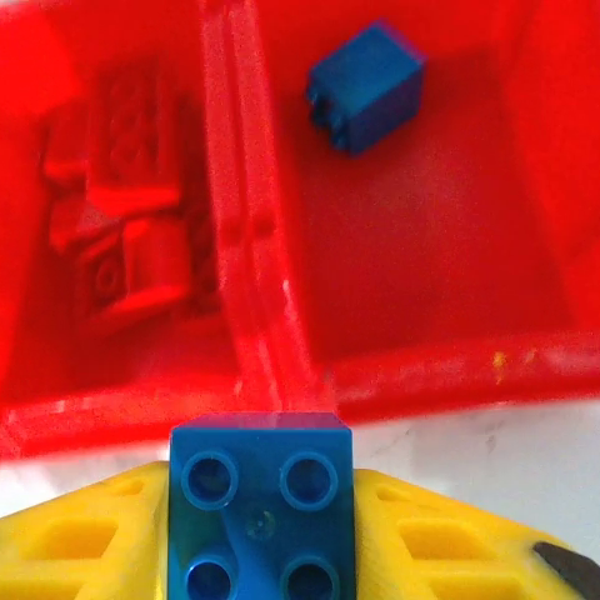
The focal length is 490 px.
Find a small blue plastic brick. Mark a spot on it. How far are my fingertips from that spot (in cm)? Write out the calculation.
Where the fingertips would meet: at (261, 493), depth ~ 9.3 cm
Small blue plastic brick: at (365, 88), depth ~ 19.9 cm
Ahead = object depth - fingertip depth = 19.9 - 9.3 = 10.6 cm
Right of the fingertips ~ 4.3 cm
Down from the fingertips ~ -12.4 cm
Straight-line distance = sqrt(ahead**2 + right**2 + down**2) = sqrt(10.6**2 + 4.3**2 + (-12.4)**2) = 16.9 cm
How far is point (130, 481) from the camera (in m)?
0.08
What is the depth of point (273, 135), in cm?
15.2
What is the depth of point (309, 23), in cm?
20.6
